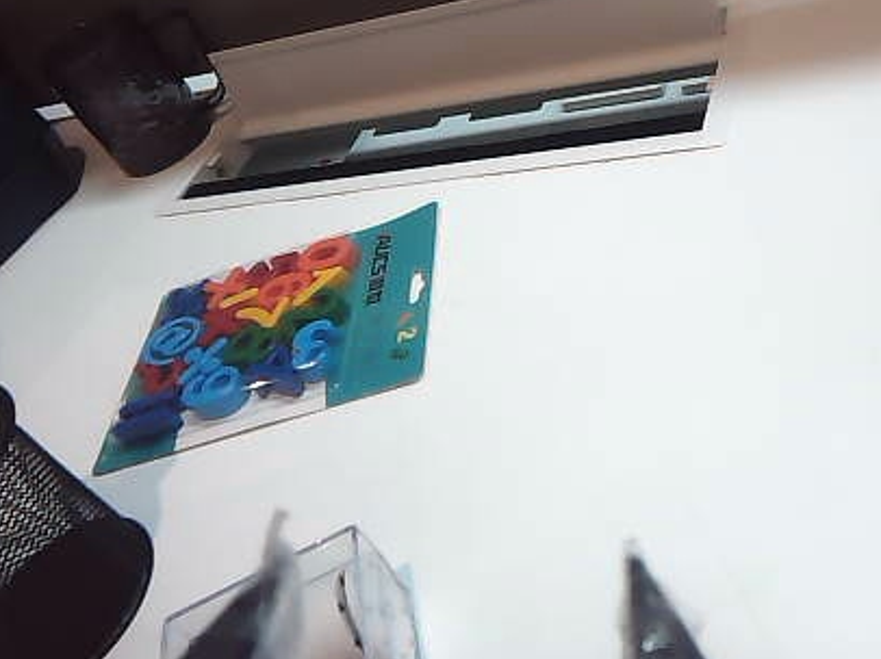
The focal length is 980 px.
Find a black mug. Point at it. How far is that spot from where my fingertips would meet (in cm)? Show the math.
Where the fingertips would meet: at (456, 571), depth: about 9.6 cm
Black mug: at (118, 70), depth: about 68.4 cm
Forward = object depth - fingertip depth = 68.4 - 9.6 = 58.8 cm
Right of the fingertips: about -28.8 cm
Down from the fingertips: about -11.8 cm
Total distance = sqrt(forward^2 + right^2 + down^2) = sqrt(58.8^2 + (-28.8)^2 + (-11.8)^2) = 66.5 cm
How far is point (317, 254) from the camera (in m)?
0.538
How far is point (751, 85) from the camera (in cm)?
52.9
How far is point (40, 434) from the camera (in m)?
0.526
